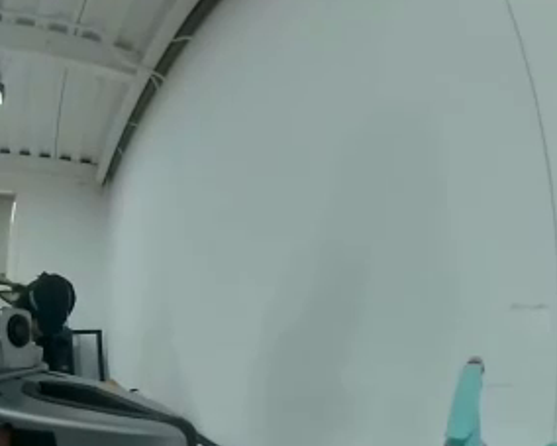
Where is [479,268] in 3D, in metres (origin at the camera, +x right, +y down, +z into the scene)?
(0.237, 0.041, 0.301)

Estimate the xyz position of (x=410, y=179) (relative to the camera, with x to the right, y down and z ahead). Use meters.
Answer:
(0.186, -0.072, 0.419)

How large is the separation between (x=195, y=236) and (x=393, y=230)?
2.545 feet

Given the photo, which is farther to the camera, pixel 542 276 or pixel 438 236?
pixel 438 236

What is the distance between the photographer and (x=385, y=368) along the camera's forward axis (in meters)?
0.367

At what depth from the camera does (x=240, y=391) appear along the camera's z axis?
2.199 feet

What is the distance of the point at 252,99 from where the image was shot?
3.036 ft

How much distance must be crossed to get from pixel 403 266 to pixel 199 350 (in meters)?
0.746

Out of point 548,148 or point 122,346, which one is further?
point 122,346

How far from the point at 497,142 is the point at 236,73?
3.172ft

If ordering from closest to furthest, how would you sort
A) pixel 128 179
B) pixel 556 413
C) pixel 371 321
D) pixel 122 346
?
pixel 556 413, pixel 371 321, pixel 122 346, pixel 128 179

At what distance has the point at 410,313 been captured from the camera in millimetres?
360

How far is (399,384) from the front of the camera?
0.342 m

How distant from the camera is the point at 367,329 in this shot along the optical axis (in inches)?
16.17

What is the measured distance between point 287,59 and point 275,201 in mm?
412

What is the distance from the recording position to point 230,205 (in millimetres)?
871

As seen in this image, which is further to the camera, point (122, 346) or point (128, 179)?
point (128, 179)

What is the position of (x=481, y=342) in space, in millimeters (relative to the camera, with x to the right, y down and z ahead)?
(234, 128, 270)

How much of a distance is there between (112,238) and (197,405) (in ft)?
7.755

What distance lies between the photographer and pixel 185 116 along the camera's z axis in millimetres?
1491

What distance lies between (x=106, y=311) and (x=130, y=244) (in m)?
1.253

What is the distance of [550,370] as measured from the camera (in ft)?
0.644

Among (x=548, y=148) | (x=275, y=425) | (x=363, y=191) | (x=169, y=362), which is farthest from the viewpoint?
(x=169, y=362)
